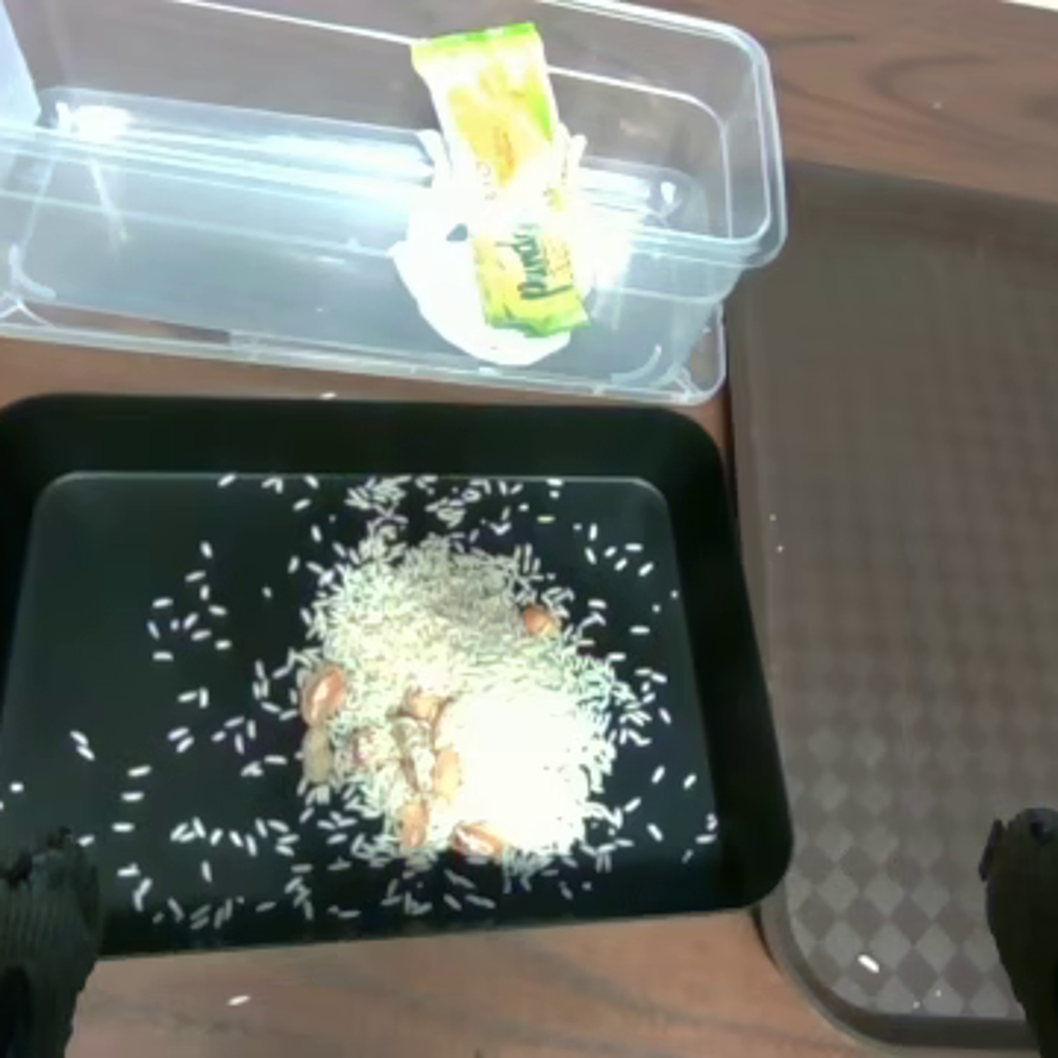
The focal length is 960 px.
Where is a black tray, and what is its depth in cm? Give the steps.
Pixel: (98, 509)
Opposite edges: (335, 404), (335, 938)
Apparent size = 938 - 404 = 534 px
True size ~ 19.0 cm
Depth = focal length * true size / apparent size = 960 * 19.0 / 534 = 34.2 cm
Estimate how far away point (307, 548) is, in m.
0.37
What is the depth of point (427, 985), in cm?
30.9
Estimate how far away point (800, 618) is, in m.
0.39
